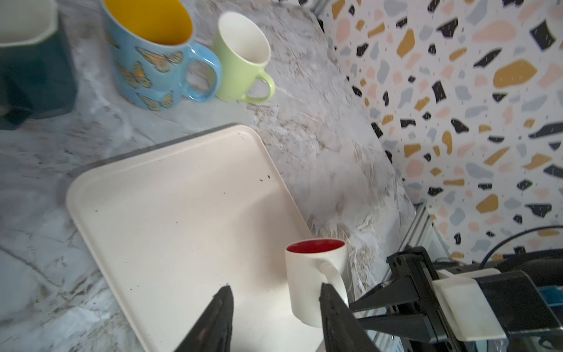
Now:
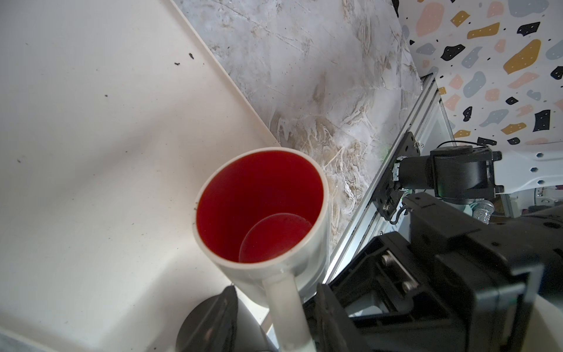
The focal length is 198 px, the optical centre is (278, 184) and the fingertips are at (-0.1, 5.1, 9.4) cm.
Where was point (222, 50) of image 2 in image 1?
[284, 175]
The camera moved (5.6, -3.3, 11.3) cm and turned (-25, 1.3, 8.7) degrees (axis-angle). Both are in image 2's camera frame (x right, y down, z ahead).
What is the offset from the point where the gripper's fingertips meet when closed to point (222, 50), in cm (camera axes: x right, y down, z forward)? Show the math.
In image 1: (284, 175)
Lens distortion: small
With the camera's turn undone = (284, 175) rotated by (25, -1.3, -8.7) degrees = (271, 80)
Parallax in x = 271 - 222 = 49 px
Pixels from centre = 271 - 278 = -7 px
Depth = (focal length · move right - pixels from centre · move ahead) / parallax = (198 · 5.6 - (-7) · 11.3) / 49 = (1108.8 - (-79.1)) / 49 = 1187.9 / 49 = 24.2 cm
Right of the camera ≈ -6.9 cm
Down from the camera ≈ -15.3 cm
From the fingertips = (right, down, depth) - fingertips = (-6.9, -15.3, 24.2) - (-0.1, 5.1, 9.4) = (-6.8, -20.4, 14.8) cm
Between the fingers? no
